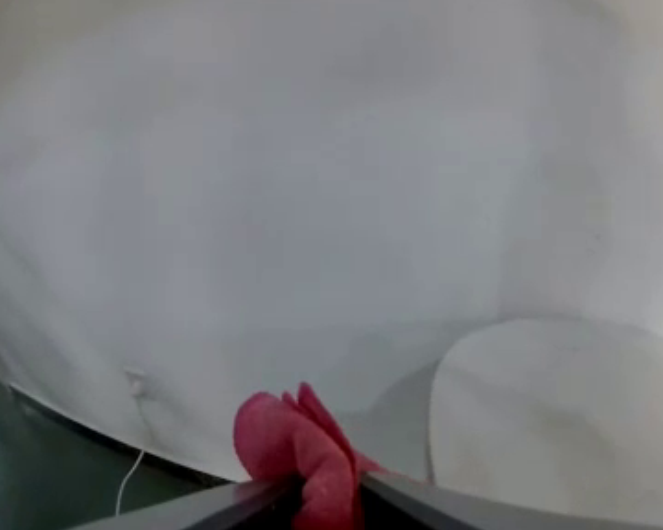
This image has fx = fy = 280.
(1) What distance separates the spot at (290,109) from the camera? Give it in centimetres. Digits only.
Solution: 41.0
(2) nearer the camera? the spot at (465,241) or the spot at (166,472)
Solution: spot at (465,241)
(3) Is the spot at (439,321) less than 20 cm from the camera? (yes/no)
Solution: No.
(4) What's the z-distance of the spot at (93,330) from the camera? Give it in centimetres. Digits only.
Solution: 59.8
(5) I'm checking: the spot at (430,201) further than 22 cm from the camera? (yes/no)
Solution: Yes.
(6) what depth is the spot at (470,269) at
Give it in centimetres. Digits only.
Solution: 41.6
